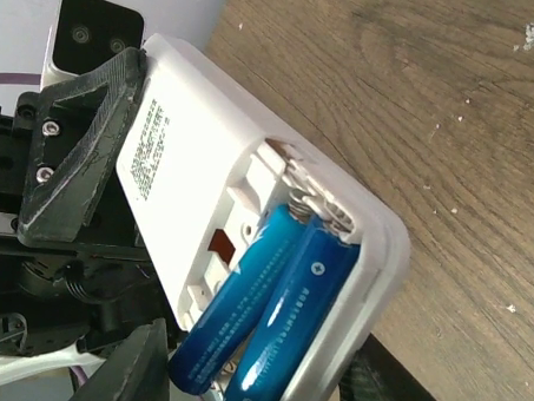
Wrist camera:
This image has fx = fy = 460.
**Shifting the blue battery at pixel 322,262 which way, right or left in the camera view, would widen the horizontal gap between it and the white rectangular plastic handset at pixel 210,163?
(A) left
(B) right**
(B)

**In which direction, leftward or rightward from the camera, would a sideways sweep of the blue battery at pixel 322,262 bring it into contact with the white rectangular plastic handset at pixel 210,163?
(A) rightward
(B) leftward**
(B)

